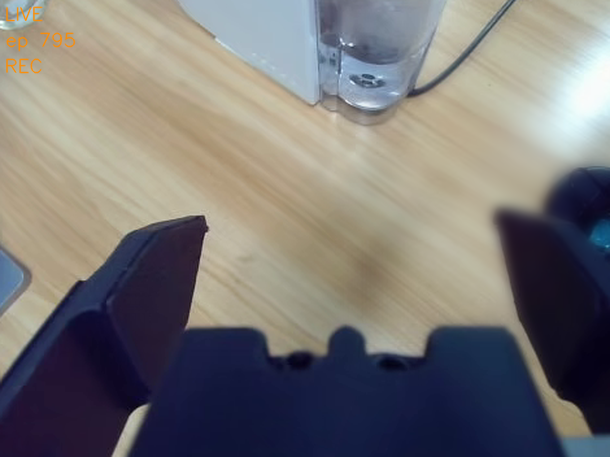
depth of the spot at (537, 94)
approx. 15 inches
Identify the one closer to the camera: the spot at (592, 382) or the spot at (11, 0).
the spot at (592, 382)
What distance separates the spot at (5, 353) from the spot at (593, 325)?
approx. 16 inches
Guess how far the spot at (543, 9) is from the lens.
approx. 16 inches
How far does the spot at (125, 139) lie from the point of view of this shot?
approx. 15 inches
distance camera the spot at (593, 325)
approx. 3 inches
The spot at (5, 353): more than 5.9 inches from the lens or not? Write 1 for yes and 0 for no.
1
